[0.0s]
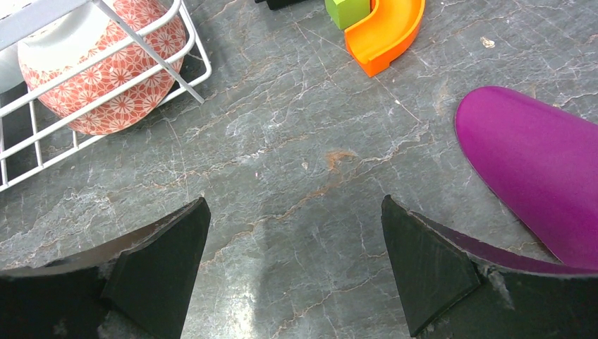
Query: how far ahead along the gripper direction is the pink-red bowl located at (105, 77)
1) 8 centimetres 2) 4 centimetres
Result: 1)
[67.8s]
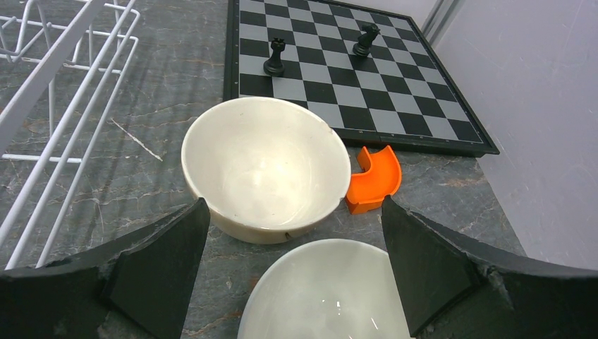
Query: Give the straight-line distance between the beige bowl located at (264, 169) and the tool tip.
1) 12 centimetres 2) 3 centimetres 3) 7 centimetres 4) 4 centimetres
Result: 1)
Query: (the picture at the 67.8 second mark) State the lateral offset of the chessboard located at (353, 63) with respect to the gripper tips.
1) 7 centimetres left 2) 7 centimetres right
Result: 2)
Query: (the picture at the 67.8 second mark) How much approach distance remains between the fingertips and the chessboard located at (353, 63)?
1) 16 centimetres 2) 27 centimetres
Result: 2)
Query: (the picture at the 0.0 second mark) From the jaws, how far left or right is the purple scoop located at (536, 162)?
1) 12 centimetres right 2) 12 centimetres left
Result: 1)
